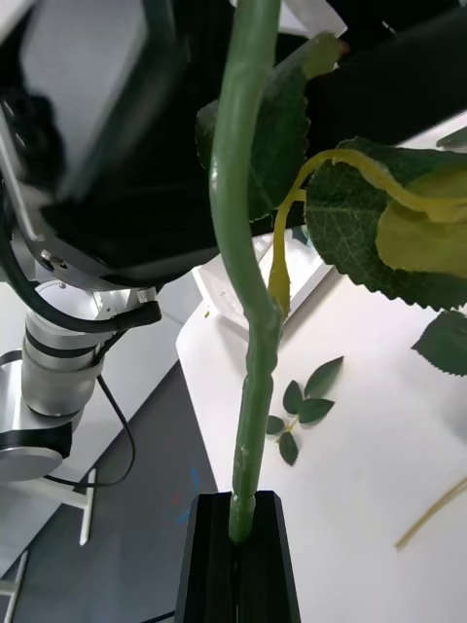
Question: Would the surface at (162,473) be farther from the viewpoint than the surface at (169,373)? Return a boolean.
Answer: False

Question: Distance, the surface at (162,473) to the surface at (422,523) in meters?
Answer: 2.14 m

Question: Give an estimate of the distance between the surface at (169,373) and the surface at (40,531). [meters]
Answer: 1.87 m

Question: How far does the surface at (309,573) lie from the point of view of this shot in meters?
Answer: 0.40 m

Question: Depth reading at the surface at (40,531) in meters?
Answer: 3.24 m

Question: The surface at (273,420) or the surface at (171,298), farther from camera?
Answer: The surface at (171,298)

